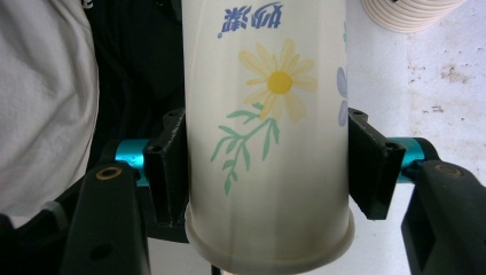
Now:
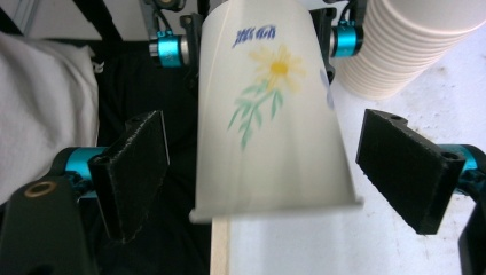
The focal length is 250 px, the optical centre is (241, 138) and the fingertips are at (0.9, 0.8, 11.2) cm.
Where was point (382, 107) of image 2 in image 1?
[415, 40]
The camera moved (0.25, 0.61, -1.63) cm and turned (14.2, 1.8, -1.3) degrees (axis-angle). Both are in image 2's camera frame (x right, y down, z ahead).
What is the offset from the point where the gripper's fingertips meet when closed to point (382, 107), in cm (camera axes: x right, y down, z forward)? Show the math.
In image 1: (415, 40)
Lens distortion: small
Without the rotation = (415, 40) rotated by (-14.2, -1.8, 1.3) degrees = (395, 111)
Disparity in x = 395 − 382 = 13 px
Pixels from centre = 395 − 241 = 154 px
Depth = (focal length × move right − pixels from centre × move ahead) / disparity = (250 × 0.25 − 154 × (-1.63)) / 13 = (62.5 − (-251.02)) / 13 = 313.52 / 13 = 24.1 cm
Right of the camera = (x − centre x) × depth / focal length = (382 − 241) × 24.1 / 250 = 13.6 cm
Down from the camera = (y − centre y) × depth / focal length = (107 − 138) × 24.1 / 250 = -3.0 cm
Offset = (right, down, depth) − fingertips = (13.6, -3.0, 24.1) − (0.9, 0.8, 11.2) = (12.7, -3.8, 12.9) cm
If I closed now, would that point be between the fingertips? no
